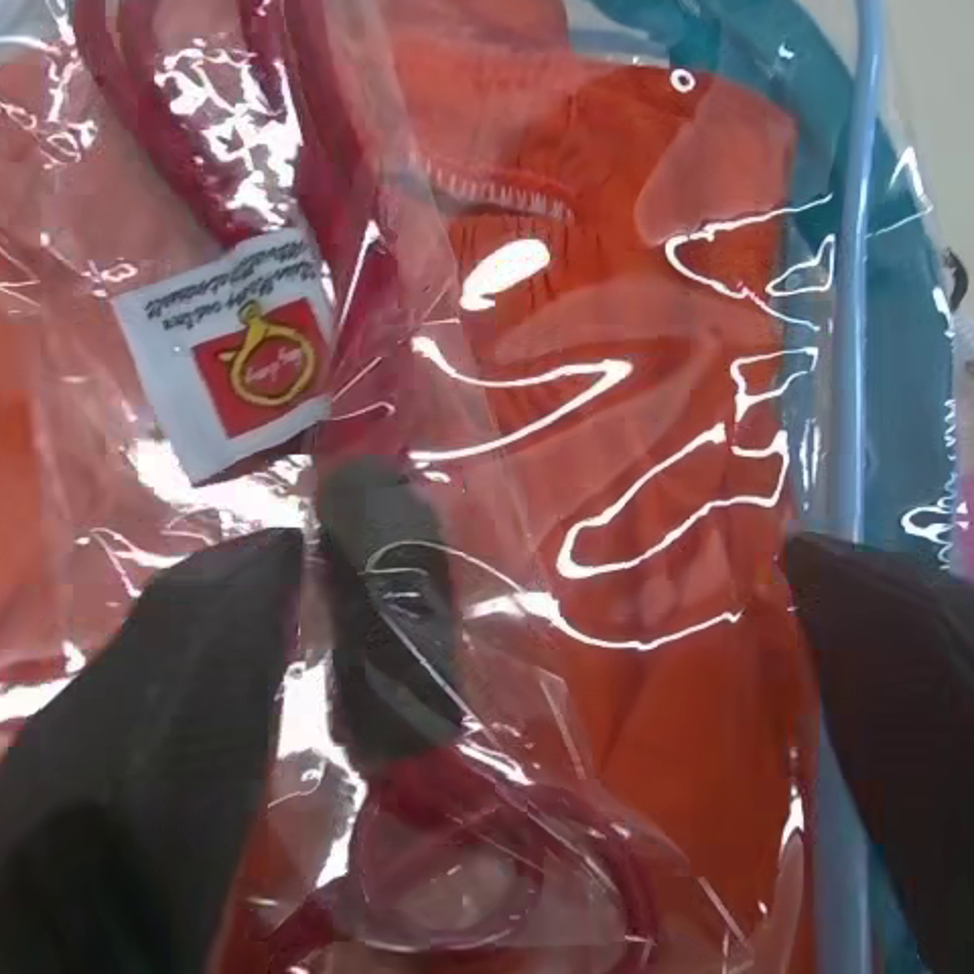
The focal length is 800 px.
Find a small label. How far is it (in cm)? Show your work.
Pixel: (232, 335)
Edge pixels: (148, 393), (331, 315)
Apparent size = √((331 - 148)² + (393 - 315)²) = 199 px
Actual size ≈ 3.0 cm
Depth = focal length · actual size / apparent size = 800 · 3.0 / 199 = 12.1 cm
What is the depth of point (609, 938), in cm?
8.9
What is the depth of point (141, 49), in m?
0.137
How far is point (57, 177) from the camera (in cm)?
13.4
